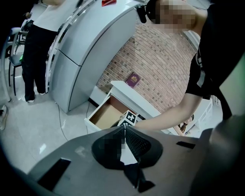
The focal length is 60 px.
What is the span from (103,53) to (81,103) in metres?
0.88

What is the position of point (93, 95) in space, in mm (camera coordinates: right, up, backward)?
(-605, 47, -1063)

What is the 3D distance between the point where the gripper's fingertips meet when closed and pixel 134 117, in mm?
203

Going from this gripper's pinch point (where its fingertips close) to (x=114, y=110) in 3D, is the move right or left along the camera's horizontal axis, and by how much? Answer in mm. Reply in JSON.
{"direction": "left", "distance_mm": 103}

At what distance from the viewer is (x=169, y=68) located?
79.6cm

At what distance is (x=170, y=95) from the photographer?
945 millimetres

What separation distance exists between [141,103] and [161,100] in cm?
73.6

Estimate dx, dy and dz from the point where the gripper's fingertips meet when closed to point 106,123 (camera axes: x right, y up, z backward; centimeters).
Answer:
(-15.0, -16.0, -34.1)

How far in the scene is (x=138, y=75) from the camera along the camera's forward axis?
904mm

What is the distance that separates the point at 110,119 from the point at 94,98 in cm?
77.3

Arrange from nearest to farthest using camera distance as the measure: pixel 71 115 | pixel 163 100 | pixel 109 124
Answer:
pixel 109 124
pixel 71 115
pixel 163 100

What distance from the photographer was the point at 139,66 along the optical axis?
33.81 inches

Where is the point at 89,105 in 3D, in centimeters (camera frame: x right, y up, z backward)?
(-66.9, -13.3, -103.5)

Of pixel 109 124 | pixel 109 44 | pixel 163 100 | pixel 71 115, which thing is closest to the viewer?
pixel 109 124

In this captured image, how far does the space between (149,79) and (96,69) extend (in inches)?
32.53

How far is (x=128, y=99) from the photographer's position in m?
0.44

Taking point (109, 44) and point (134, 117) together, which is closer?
point (134, 117)

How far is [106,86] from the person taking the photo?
1.02 m

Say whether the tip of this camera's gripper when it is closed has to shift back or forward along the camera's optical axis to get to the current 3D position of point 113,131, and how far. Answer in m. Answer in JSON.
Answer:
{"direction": "back", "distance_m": 0.024}

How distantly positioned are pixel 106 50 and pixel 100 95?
0.77 metres

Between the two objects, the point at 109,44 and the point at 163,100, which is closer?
the point at 109,44

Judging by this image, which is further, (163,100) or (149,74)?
(163,100)

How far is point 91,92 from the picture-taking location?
3.435 ft

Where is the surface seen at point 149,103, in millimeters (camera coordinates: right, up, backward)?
(437, -85, -961)

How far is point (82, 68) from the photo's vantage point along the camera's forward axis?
444mm

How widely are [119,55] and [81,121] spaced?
3.950ft

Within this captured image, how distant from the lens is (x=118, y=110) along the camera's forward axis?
1.917ft
